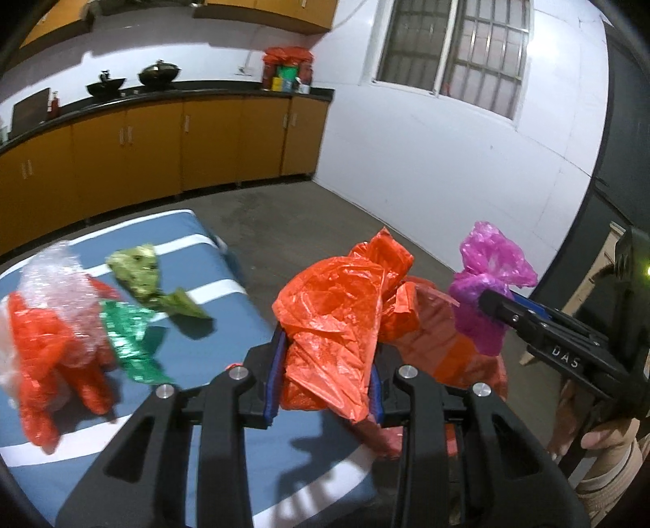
What's the camera's distance to the spot at pixel (366, 312)?
Options: 5.8 centimeters | 9.9 centimeters | 3.4 centimeters
Answer: 9.9 centimeters
What is the depth value of the blue striped table at (211, 358)?
Options: 22.8 centimeters | 45.6 centimeters
Answer: 22.8 centimeters
The crumpled orange plastic bag at (336, 308) — depth?
Options: 10.5 centimeters | 7.5 centimeters
Answer: 10.5 centimeters
distance from camera to the olive wrapper at (142, 272)?
Options: 28.1 centimeters | 63.7 centimeters | 95.8 centimeters | 42.3 centimeters
Answer: 28.1 centimeters
I want to know how far the green foil wrapper at (130, 337) is from the camera.
Options: 1.9 centimeters | 8.6 centimeters | 18.3 centimeters | 4.0 centimeters
Answer: 18.3 centimeters
Work out how far the spot at pixel (262, 104) is from the camera's viewpoint.
Options: 144.4 centimeters | 100.4 centimeters
Answer: 144.4 centimeters
In terms of distance from the camera, by what margin does the spot at pixel (312, 151) exceed the spot at pixel (349, 220)?
Options: 14.2 centimeters | 29.5 centimeters | 61.2 centimeters
Answer: 29.5 centimeters
the camera and the spot at pixel (322, 249) more than 70 centimeters apart?
Options: Yes | No
Answer: Yes
